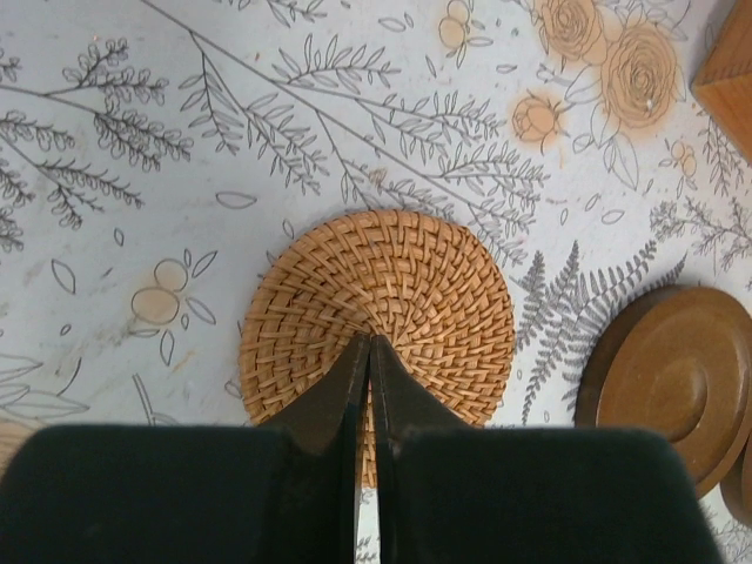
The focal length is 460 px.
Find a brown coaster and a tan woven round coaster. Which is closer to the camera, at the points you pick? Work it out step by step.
Brown coaster: pixel (666, 370), depth: about 20.3 cm
Tan woven round coaster: pixel (405, 276), depth: about 15.0 cm
Compare the depths: 15.0 < 20.3
Closer to the camera: tan woven round coaster
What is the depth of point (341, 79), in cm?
14.2
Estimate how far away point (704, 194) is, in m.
0.208
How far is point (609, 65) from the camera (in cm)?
17.8
